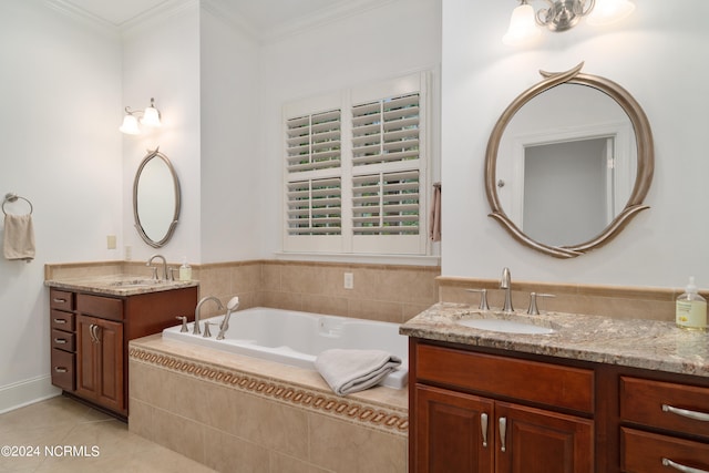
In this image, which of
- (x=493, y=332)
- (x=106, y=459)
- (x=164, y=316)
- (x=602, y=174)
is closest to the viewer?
(x=493, y=332)

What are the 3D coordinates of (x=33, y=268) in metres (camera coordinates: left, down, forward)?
(2.44, 0.24, 2.76)

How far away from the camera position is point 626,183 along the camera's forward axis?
1.57 meters

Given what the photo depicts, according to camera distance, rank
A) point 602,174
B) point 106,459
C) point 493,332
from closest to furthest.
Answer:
1. point 493,332
2. point 602,174
3. point 106,459

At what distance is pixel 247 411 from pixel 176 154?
81.8 inches

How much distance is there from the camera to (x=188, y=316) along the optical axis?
9.04 feet

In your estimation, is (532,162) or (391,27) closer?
(532,162)

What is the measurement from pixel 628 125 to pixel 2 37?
3970mm

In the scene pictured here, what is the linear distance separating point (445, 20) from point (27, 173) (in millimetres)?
3113

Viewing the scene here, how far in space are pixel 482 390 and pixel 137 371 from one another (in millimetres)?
2094

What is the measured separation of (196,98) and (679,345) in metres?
3.10

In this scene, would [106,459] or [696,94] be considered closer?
[696,94]

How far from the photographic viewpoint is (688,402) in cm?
105

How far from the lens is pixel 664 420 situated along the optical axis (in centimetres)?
108

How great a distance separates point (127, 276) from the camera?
3135 mm

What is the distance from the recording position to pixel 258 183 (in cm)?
327

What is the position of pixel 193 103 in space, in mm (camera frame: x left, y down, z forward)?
(1237, -1020, 2785)

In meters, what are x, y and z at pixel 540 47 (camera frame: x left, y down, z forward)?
(-0.88, -0.90, 1.72)

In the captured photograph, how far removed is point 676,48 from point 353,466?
2.21 meters

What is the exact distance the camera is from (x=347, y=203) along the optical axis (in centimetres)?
283

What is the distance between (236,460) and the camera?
187 cm

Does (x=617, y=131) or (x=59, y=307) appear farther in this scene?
(x=59, y=307)

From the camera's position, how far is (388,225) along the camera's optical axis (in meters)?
2.67
